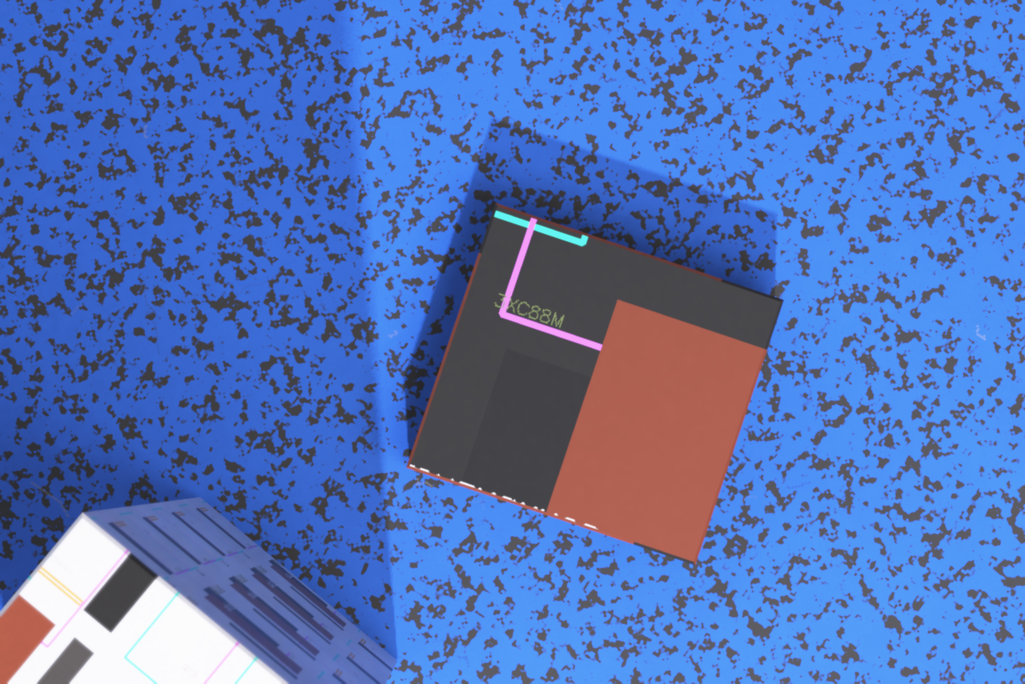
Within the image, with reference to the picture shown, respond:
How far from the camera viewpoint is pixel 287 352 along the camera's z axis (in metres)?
0.784

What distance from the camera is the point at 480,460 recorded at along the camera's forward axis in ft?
2.478

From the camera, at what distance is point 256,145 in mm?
786

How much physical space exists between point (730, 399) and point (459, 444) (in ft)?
0.237

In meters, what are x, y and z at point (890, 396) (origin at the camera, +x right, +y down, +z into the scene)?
(0.103, 0.015, 0.784)

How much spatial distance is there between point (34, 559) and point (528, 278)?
0.156 meters

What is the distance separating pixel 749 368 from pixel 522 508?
76mm

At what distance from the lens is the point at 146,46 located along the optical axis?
0.788m

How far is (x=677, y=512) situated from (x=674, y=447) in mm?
17

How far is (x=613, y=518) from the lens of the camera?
29.72 inches

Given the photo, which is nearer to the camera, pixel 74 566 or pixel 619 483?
pixel 74 566

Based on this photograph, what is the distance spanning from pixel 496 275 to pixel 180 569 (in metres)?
0.180

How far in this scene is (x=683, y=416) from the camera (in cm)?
75.6

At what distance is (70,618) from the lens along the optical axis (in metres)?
0.564

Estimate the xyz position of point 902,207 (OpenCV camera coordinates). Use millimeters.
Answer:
(106, -37, 786)

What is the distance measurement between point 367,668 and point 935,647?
170 millimetres

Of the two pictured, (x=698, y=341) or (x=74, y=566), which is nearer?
(x=74, y=566)

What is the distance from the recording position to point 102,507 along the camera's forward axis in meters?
0.782

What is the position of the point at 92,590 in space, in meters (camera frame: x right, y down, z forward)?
(-0.082, 0.049, 0.564)

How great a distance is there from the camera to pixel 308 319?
785mm
